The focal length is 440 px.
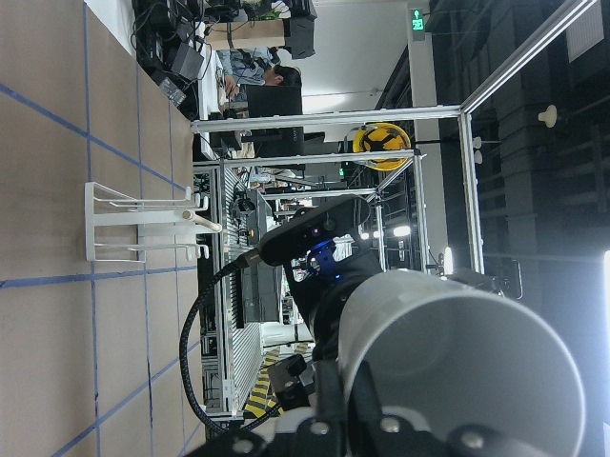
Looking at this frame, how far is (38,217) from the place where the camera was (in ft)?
1.957

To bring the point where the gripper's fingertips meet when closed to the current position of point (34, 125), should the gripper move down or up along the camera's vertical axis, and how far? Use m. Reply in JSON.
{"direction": "up", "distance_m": 0.198}

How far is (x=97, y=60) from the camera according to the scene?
801mm

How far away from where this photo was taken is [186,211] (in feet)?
2.370

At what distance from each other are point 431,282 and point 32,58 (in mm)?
660

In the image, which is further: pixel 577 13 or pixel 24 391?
pixel 577 13

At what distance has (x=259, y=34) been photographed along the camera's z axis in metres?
2.271

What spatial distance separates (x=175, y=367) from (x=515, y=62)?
118.3 cm

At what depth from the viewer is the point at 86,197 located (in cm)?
72.7

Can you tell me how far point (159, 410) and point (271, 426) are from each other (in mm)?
1017

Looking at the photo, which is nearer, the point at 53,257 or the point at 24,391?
the point at 24,391

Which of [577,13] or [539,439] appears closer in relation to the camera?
[539,439]

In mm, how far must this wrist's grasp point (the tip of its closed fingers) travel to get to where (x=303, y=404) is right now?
95

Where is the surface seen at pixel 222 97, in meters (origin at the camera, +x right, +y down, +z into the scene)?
(-0.496, -0.747, 2.528)

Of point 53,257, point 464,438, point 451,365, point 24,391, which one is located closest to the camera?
point 464,438

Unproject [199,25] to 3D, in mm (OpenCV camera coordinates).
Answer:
(-352, -652, 1416)

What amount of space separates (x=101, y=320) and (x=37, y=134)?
330mm

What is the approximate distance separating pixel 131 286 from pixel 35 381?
1.117 ft

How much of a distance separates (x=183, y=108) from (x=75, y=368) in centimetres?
97.6

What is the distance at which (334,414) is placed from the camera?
0.121 meters

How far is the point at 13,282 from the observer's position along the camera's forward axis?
53.8 cm

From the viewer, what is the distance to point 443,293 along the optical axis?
141 millimetres

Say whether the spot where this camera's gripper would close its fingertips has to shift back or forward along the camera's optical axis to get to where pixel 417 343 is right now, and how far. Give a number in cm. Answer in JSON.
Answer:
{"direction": "forward", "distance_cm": 4.9}

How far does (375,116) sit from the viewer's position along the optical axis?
4.999 ft

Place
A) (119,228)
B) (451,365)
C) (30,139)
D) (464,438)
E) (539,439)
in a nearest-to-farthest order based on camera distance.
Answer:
(464,438) < (539,439) < (451,365) < (30,139) < (119,228)

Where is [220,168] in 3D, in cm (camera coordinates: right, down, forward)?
(-40.8, -27.6, 203.4)

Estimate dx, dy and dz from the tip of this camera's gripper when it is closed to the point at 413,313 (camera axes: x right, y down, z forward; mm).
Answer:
(37, -18, 49)
